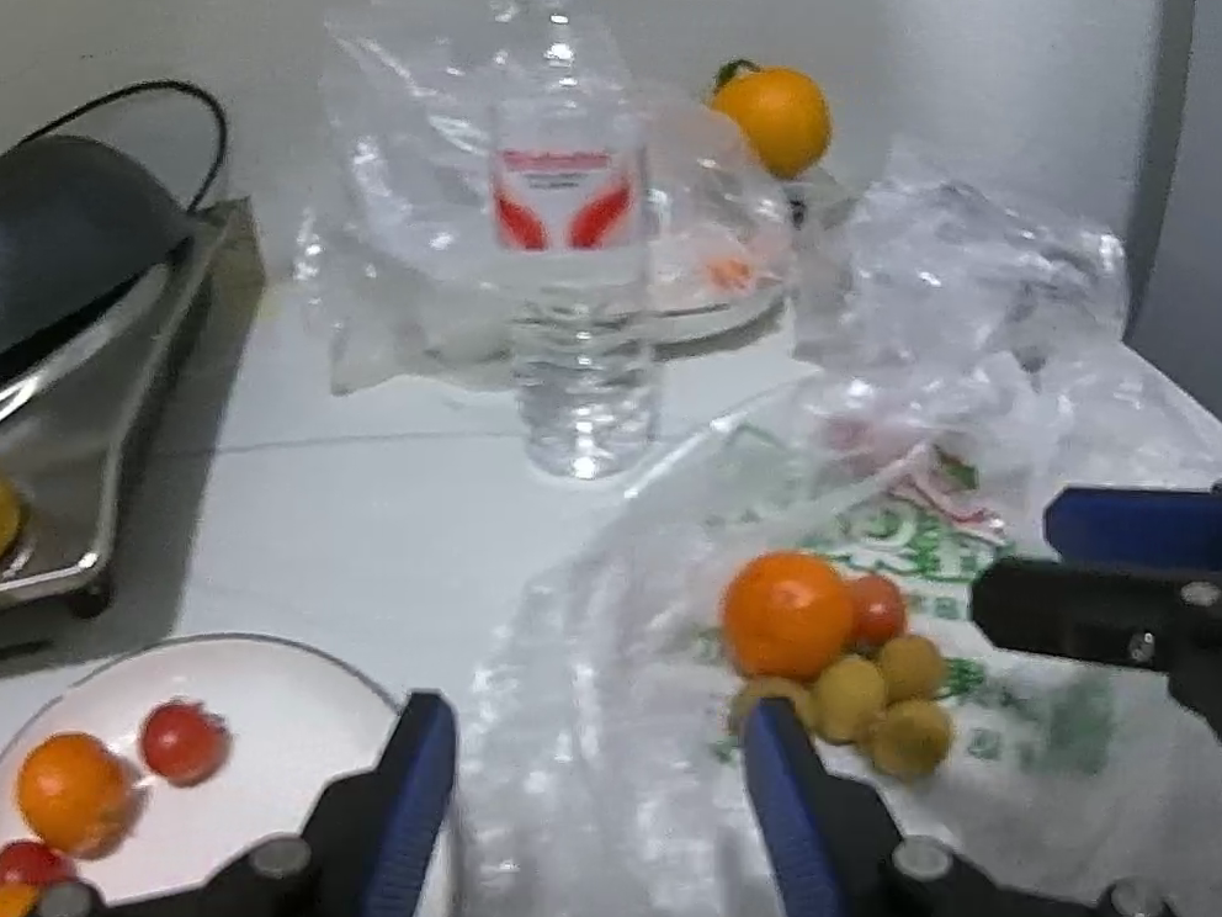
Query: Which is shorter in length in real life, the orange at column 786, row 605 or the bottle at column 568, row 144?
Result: orange
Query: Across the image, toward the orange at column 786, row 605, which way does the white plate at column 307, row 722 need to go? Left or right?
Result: right
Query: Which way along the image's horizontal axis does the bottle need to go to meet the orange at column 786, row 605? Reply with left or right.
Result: right
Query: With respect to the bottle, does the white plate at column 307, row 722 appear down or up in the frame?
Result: down
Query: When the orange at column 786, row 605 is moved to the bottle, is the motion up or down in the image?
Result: up
